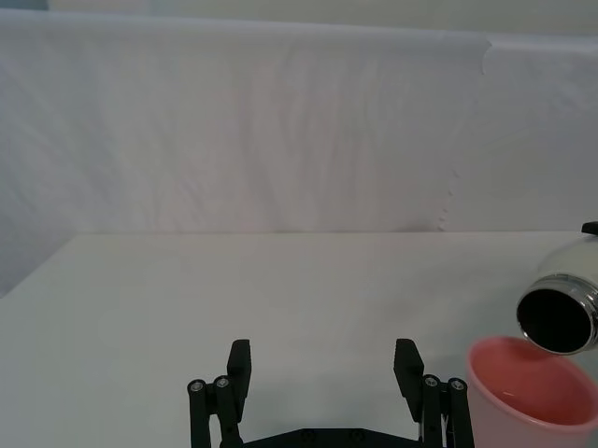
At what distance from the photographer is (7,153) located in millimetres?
515

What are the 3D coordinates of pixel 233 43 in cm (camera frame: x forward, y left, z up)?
(47.6, 8.9, 23.4)

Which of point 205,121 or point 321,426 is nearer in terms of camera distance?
point 321,426

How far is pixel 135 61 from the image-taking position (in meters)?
0.476

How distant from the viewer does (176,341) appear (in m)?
0.377

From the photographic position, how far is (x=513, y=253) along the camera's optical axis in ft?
1.909

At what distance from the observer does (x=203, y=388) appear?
0.139m

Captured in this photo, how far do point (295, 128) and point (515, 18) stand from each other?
0.393 meters

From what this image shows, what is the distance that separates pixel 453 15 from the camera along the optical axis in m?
0.564

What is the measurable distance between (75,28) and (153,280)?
0.326 metres

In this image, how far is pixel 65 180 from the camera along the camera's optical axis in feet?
1.772

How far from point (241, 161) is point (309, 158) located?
0.334 feet

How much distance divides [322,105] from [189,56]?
0.618ft

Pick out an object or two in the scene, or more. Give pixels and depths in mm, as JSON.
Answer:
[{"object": "cup lid", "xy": [529, 398], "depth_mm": 266}]

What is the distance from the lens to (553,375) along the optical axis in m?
0.258

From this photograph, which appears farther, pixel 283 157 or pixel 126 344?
pixel 283 157

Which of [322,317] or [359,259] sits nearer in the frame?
[322,317]

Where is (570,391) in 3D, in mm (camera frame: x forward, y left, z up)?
(248, -181, -113)
